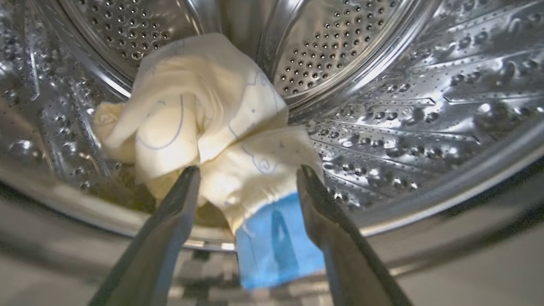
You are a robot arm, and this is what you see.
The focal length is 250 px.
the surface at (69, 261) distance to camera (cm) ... 11.9
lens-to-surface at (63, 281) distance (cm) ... 11.0
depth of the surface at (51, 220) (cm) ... 12.7
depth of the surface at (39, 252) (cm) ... 11.2
